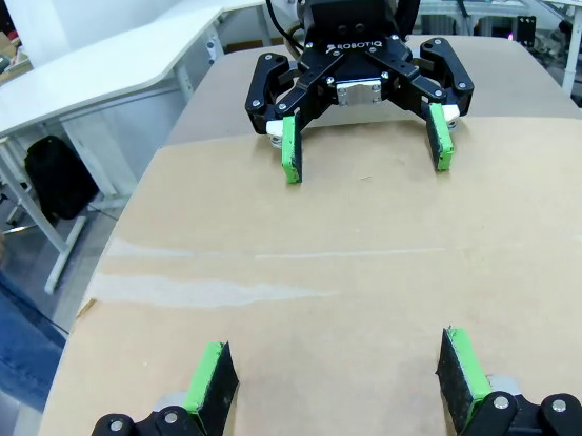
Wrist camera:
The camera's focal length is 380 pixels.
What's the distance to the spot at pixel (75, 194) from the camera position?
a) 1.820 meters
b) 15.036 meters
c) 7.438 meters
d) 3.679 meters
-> a
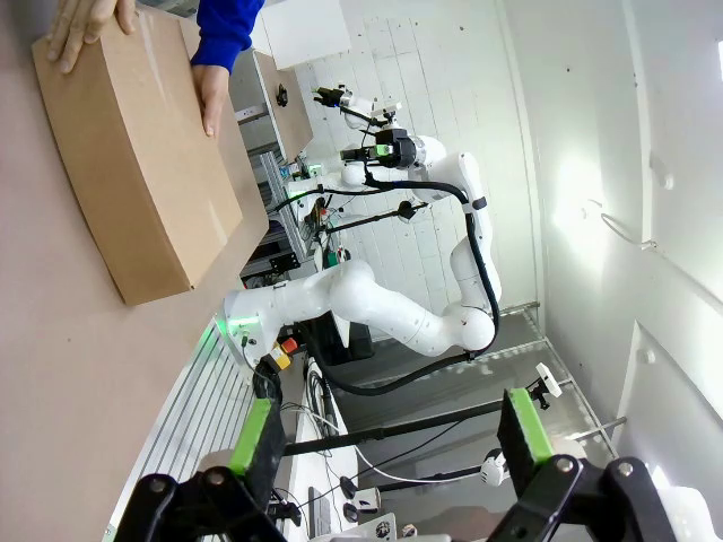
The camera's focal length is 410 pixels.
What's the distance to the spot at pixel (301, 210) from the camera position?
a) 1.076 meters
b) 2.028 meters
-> b
